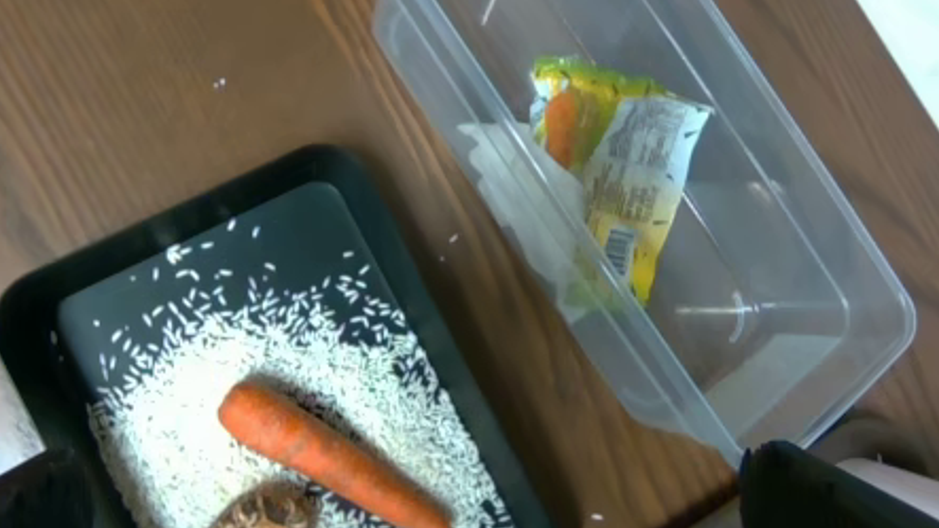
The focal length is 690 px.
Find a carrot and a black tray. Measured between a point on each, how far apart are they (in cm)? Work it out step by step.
Carrot: at (266, 418), depth ≈ 33.2 cm
Black tray: at (39, 361), depth ≈ 33.0 cm
Offset across the image ≈ 11.3 cm
Depth offset = 33.2 - 33.0 = 0.2 cm
Total distance = √(offset across the image² + depth offset²) = √(11.3² + 0.2²) = 11.3 cm
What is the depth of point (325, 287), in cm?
37.5
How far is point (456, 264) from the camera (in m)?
0.397
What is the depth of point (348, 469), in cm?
34.1
